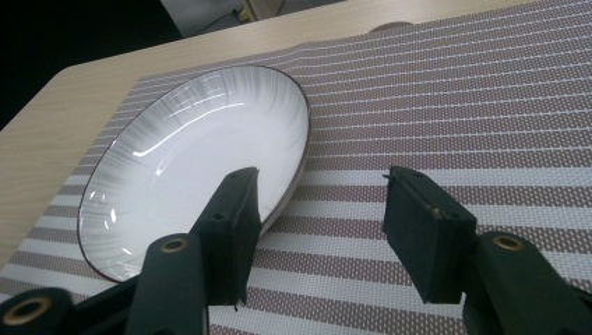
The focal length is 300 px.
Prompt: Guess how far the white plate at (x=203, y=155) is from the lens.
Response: 25 centimeters

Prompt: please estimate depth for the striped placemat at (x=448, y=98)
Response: 20 centimeters

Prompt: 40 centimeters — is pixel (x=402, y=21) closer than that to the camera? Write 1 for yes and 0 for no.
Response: 1

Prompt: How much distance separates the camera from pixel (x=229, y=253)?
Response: 7 centimeters

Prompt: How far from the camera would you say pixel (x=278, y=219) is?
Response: 19 centimeters

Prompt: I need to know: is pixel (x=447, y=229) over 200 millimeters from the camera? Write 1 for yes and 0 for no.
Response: 0

